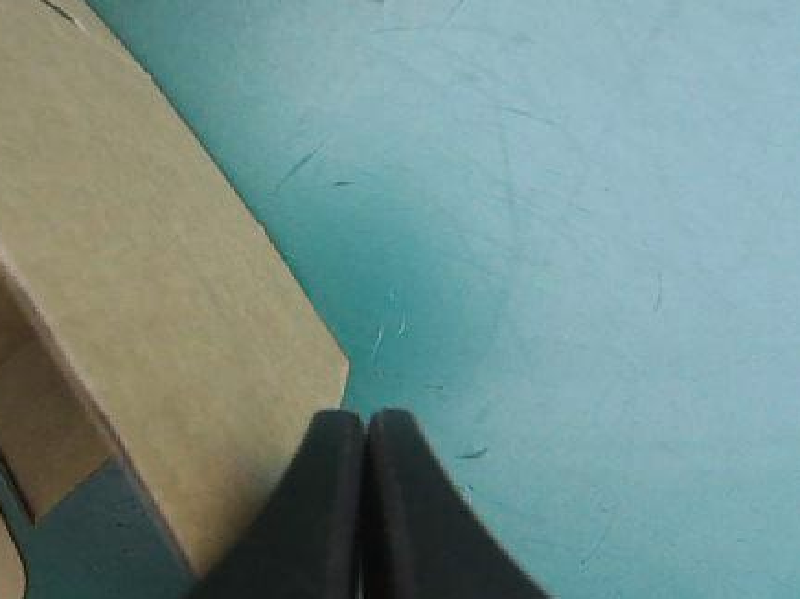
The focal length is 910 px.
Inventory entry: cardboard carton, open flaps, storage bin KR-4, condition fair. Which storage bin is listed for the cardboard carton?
KR-4

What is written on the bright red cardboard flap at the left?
The cardboard flap is brown, not bright red, and no writing is visible on it.

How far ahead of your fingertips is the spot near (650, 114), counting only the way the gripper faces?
The approach depth from the fingertips to the spot near (650, 114) is about 16.1 centimeters.

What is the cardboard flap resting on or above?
A scuffed blue-green surface

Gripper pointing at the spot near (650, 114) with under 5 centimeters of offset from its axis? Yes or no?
No.

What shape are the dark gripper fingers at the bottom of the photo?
Tapered, narrowing toward the tips

